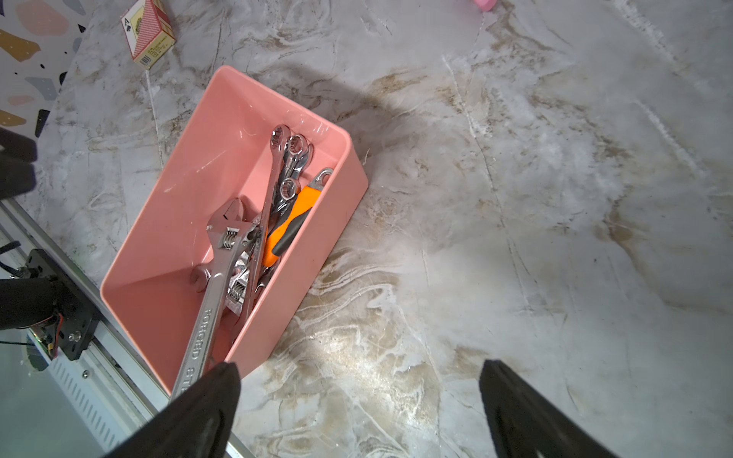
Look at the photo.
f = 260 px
Give the sideways, vertical and forward/back distances from the fingertips to the salmon-pink storage box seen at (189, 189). Answer in a sentence.
Relative to the jaws and in their own frame, the salmon-pink storage box is 6.9 inches to the left, 0.2 inches up and 7.3 inches forward.
Robot, how far forward along the tool axis is the big adjustable wrench from your fingertips? Answer in a sentence.
In the gripper's forward direction, the gap from the tips to the big adjustable wrench measures 4.8 inches.
so is the big adjustable wrench left of the tool tip or what
Yes.
